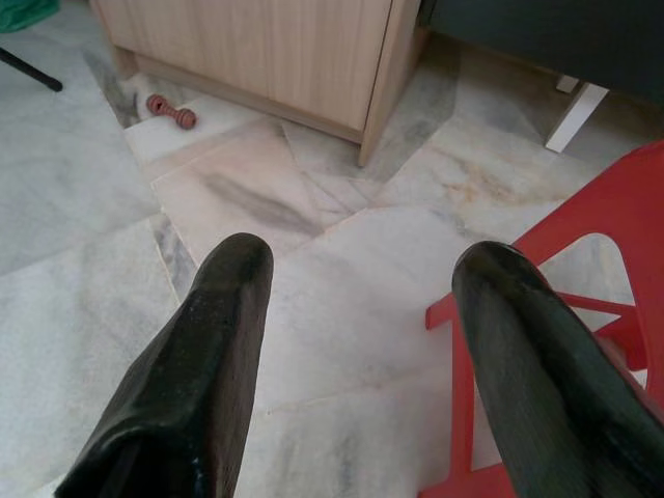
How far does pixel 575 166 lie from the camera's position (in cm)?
93.9

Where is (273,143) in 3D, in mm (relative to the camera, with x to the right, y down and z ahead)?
(-126, -216, 868)

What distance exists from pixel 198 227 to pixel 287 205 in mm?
164

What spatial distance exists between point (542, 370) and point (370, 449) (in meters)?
0.585

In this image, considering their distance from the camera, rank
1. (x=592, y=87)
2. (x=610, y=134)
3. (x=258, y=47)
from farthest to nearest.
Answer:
1. (x=610, y=134)
2. (x=592, y=87)
3. (x=258, y=47)

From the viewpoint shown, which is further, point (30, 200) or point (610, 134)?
point (610, 134)

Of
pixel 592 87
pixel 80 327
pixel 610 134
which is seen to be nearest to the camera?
pixel 80 327

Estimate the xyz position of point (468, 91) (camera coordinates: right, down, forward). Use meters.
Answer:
(0.328, -0.386, 1.032)

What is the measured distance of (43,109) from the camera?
848 mm

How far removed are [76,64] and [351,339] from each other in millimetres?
848

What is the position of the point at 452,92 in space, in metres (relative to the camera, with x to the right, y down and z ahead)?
(0.287, -0.379, 1.023)

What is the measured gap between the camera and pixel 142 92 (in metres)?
0.900

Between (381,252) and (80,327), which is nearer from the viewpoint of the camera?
(80,327)

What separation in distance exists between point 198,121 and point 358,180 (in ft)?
1.160

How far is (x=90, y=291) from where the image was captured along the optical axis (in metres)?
0.663

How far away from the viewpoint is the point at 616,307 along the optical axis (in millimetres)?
622

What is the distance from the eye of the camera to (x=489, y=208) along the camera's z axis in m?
0.846

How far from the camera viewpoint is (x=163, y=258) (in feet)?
2.309

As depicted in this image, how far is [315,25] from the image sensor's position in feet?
2.133

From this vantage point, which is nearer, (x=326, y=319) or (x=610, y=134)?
(x=326, y=319)

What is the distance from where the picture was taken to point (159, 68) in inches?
35.32

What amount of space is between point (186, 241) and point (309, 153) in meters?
0.307

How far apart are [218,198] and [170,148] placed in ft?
0.519
